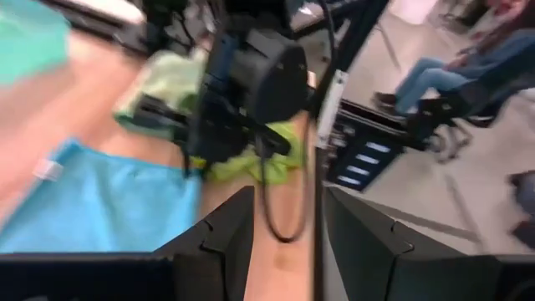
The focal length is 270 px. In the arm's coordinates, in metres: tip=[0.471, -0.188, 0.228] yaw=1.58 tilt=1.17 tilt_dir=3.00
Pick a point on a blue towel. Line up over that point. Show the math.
Blue towel: pixel (109, 205)
Spot straight below the gripper: below the image
Gap right in the image ≈ -0.135 m
Gap up in the image ≈ 0.124 m
Image right, in the arm's axes = (cos(yaw), sin(yaw)) = (cos(1.58), sin(1.58)) = (-0.009, 1.000)
Image up, in the arm's axes = (-sin(yaw), cos(yaw)) = (-1.000, -0.009)
Move = gap right × image right + gap up × image up = -0.135 × (-0.009, 1.000) + 0.124 × (-1.000, -0.009) = (-0.123, -0.136) m
Target = tip + move = (0.471, -0.188) + (-0.123, -0.136) = (0.348, -0.324) m
Distance to move = √((-0.123)² + (-0.136)²) = 0.183 m
Lined up to begin with (within 0.02 m)? 0.183 ≥ 0.02, so no
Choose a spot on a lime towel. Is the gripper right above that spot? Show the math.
Lime towel: pixel (252, 163)
Spot straight below the gripper: below the image
Gap right in the image ≈ 0.036 m
Gap up in the image ≈ 0.232 m
Image right, in the arm's axes = (cos(yaw), sin(yaw)) = (cos(1.58), sin(1.58)) = (-0.009, 1.000)
Image up, in the arm's axes = (-sin(yaw), cos(yaw)) = (-1.000, -0.009)
Move = gap right × image right + gap up × image up = 0.036 × (-0.009, 1.000) + 0.232 × (-1.000, -0.009) = (-0.232, 0.034) m
Target = tip + move = (0.471, -0.188) + (-0.232, 0.034) = (0.239, -0.154) m
Distance to move = √((-0.232)² + 0.034²) = 0.234 m
Lined up (within 0.02 m)? 0.234 ≥ 0.02, so no
